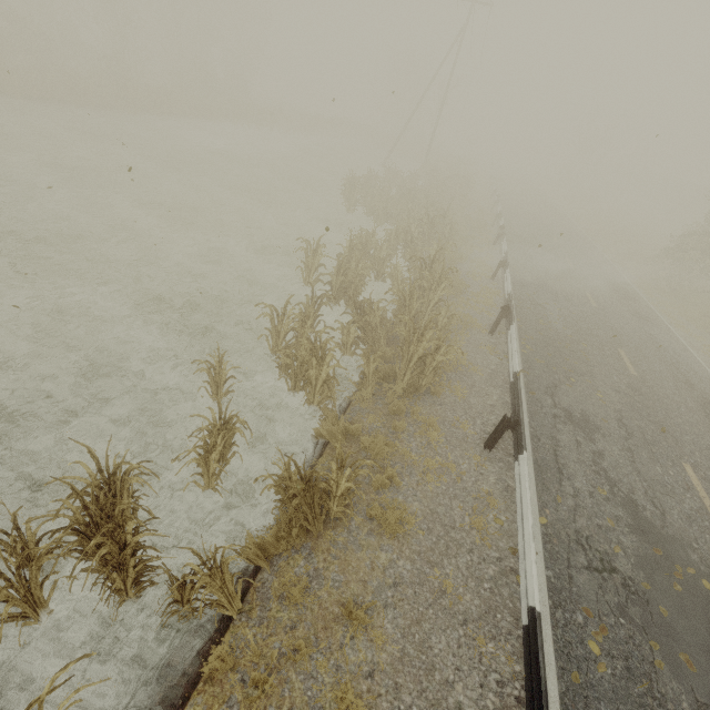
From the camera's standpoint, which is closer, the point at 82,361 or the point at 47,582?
the point at 47,582

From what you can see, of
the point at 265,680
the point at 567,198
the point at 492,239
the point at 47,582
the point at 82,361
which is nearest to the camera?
the point at 265,680

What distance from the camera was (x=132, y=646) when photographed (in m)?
4.09

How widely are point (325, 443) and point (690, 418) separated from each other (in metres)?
9.96

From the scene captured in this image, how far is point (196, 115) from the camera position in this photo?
3112cm

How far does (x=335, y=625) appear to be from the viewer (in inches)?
169

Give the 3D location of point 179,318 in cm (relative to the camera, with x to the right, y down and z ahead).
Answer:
(-450, -92, 908)

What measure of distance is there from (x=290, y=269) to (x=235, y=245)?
2.40 metres

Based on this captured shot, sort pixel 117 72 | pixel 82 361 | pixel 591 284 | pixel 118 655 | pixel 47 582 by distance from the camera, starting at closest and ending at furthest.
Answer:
pixel 118 655 < pixel 47 582 < pixel 82 361 < pixel 591 284 < pixel 117 72

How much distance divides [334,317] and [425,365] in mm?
4257

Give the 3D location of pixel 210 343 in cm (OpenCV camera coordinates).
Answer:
(-352, -28, 862)

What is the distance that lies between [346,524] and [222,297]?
7748 millimetres

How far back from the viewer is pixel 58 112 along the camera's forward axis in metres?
21.2

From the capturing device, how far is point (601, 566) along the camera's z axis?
5.52m

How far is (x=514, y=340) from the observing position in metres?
9.34

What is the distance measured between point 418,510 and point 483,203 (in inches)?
1158

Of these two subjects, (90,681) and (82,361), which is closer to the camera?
(90,681)

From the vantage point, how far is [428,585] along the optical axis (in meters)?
4.91

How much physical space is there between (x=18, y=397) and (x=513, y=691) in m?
8.64

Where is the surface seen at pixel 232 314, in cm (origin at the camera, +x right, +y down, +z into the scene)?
(-339, -112, 980)

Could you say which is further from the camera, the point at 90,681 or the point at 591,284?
the point at 591,284

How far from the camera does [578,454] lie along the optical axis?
24.4 ft
